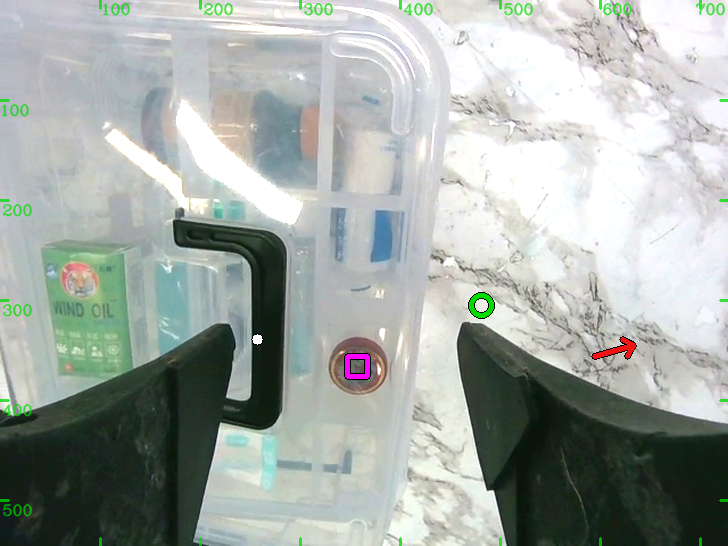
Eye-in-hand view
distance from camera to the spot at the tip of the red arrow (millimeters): 309
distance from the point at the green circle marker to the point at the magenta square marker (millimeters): 135
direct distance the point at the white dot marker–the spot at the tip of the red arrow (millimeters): 271
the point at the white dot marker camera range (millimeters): 157
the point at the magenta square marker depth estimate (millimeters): 199
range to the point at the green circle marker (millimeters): 304
